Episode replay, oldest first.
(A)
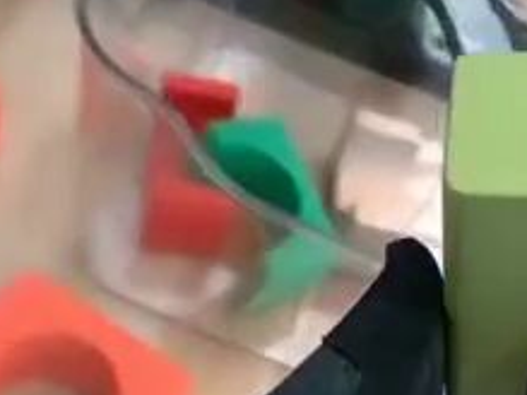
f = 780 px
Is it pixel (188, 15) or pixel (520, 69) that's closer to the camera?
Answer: Closer: pixel (520, 69)
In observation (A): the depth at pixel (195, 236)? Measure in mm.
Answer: Approximately 284 mm.
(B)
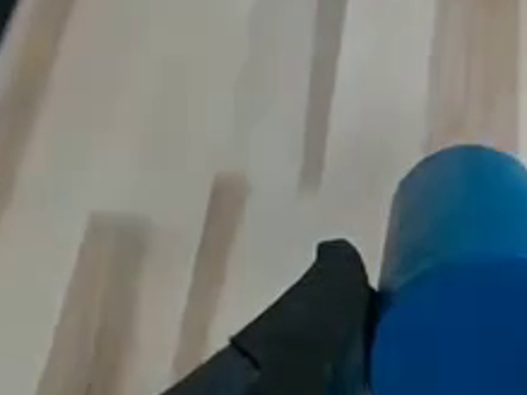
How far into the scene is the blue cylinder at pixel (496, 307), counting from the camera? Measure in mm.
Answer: Somewhere near 85 mm.
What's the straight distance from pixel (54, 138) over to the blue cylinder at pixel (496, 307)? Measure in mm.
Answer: Straight line: 271 mm.
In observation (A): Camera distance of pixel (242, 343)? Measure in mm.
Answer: I'd estimate 280 mm.
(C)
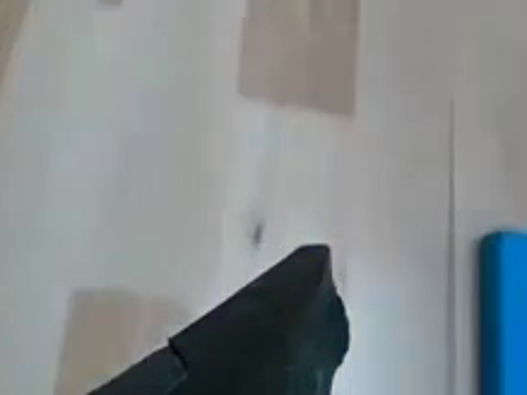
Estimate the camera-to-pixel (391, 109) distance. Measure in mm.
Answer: I'd estimate 303 mm.
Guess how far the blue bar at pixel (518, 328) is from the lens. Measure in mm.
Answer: Close to 274 mm.
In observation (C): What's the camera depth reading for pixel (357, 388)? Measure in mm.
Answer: Looks like 268 mm.
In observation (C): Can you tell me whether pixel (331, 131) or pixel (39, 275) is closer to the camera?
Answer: Pixel (39, 275), I think.
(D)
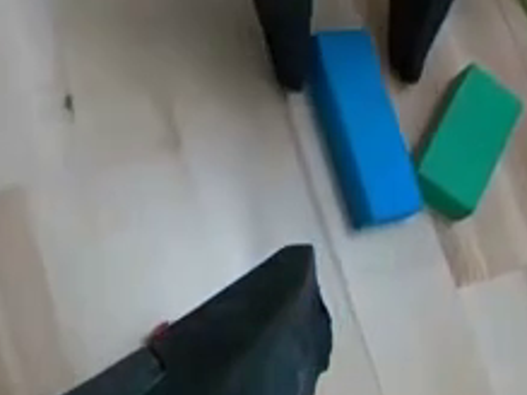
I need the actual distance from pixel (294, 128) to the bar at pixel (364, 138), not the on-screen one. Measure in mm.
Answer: My estimate is 27 mm.
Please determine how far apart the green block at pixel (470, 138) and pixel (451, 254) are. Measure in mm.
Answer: Approximately 47 mm.
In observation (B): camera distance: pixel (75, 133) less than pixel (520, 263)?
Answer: Nope
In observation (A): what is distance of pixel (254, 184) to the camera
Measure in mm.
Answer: Maybe 286 mm.
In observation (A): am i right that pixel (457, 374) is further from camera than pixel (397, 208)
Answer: Nope
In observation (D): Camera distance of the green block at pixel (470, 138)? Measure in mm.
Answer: Roughly 300 mm from the viewpoint.
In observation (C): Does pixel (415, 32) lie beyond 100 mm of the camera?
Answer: Yep
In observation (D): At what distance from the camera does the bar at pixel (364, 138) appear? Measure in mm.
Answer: Around 285 mm.
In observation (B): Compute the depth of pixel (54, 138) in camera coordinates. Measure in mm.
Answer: Roughly 331 mm.
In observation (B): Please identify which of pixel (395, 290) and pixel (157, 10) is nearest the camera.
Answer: Going with pixel (395, 290).
